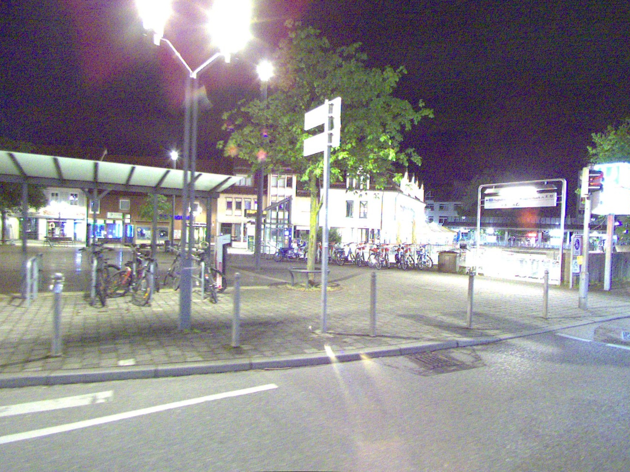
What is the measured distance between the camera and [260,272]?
13669mm

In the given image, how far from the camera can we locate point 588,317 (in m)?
7.72

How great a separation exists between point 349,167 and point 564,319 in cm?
594

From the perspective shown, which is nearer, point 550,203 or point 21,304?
point 21,304

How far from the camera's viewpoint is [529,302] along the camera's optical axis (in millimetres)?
9121

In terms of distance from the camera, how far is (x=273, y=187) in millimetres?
46411

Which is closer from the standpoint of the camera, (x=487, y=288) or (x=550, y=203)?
(x=487, y=288)

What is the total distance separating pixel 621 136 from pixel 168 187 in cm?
1613

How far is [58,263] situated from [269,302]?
11295 mm

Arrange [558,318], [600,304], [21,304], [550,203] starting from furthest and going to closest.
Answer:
[550,203] → [600,304] → [558,318] → [21,304]

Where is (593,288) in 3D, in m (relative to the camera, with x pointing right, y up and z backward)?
(8.41, -1.52, -12.04)

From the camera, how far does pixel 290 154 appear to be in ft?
34.9

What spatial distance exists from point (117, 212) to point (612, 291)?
46.4 m

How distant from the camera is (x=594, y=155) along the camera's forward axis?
15292 mm

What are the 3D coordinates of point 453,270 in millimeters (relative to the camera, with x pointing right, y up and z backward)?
(5774, -1367, -16434)

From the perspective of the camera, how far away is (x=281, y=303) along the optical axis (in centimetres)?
770

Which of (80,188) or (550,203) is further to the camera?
(550,203)

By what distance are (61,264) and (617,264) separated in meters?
21.3

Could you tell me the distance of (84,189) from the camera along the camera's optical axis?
7916mm

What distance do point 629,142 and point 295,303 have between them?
49.0 feet

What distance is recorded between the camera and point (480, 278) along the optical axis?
1369 centimetres

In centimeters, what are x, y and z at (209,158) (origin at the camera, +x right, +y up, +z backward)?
(-1376, 976, -5015)

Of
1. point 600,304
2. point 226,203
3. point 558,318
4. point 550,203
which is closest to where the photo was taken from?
point 558,318
